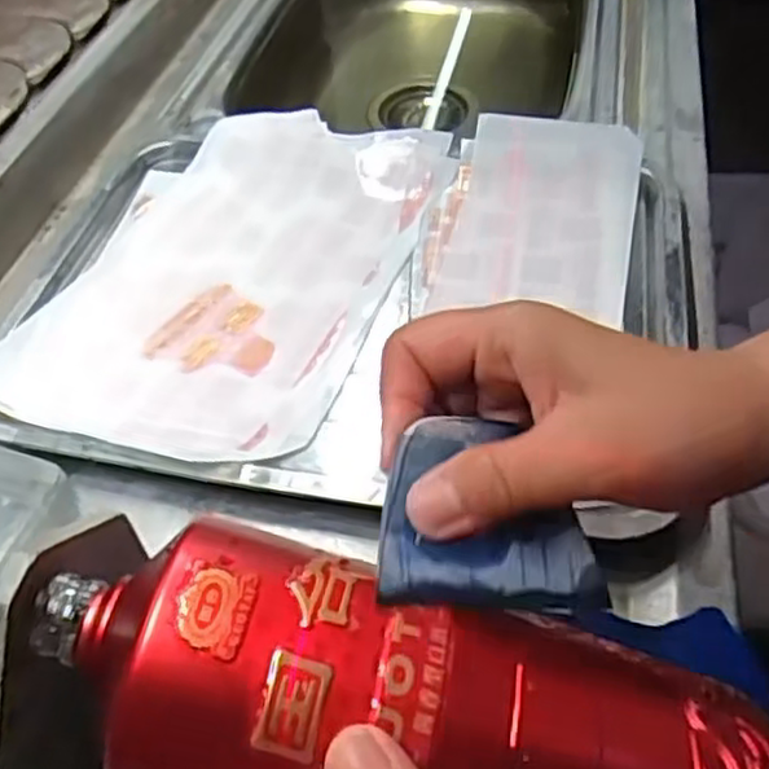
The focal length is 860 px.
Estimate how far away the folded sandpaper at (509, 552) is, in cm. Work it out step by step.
Endpoints: (377, 583), (607, 585)
Physical span ~ 7.3 cm
Span in the image = sqrt((607 - 377)**2 + (585 - 583)**2) = 230 px
Depth = focal length * physical span / span in the image = 860 * 7.3 / 230 = 27.3 cm
